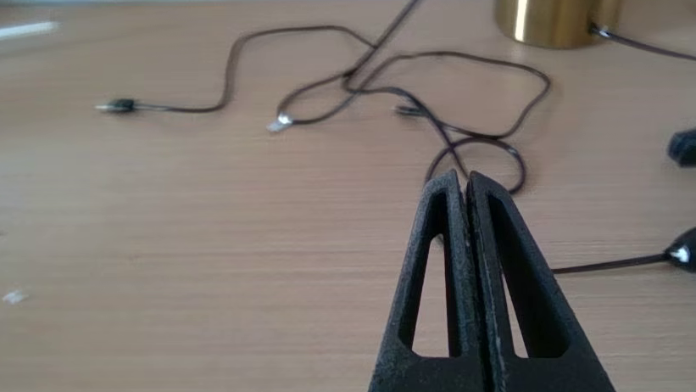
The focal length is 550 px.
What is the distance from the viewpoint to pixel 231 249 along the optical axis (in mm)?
371

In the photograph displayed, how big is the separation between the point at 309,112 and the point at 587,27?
0.26 metres

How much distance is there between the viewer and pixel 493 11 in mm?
534

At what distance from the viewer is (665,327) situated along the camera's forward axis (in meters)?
0.30

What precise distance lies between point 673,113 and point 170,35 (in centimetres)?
47.3

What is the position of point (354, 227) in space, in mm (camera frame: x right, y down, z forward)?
(5, 21, 372)

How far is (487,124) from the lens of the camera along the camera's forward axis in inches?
17.04

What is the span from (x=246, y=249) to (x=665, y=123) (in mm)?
333

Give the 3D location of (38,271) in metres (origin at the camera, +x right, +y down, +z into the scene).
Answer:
(-0.197, 0.048, 0.378)

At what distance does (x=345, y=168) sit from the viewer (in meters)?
0.41

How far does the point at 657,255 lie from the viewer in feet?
1.07

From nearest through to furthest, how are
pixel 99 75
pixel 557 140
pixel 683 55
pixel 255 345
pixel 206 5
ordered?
pixel 255 345 < pixel 557 140 < pixel 683 55 < pixel 99 75 < pixel 206 5

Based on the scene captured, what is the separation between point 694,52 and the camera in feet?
1.55

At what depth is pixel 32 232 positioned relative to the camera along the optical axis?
0.40 metres

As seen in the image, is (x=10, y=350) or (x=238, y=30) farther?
(x=238, y=30)

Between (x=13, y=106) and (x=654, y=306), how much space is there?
0.53 m

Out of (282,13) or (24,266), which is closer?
(24,266)

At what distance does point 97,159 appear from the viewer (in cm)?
44.9

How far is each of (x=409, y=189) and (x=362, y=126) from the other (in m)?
0.08

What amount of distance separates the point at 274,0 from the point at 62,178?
29.2 centimetres

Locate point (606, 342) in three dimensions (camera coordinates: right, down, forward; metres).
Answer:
(0.145, 0.083, 0.294)

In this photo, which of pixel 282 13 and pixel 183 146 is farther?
pixel 282 13

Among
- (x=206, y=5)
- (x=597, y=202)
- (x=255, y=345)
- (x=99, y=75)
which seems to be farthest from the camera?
(x=206, y=5)
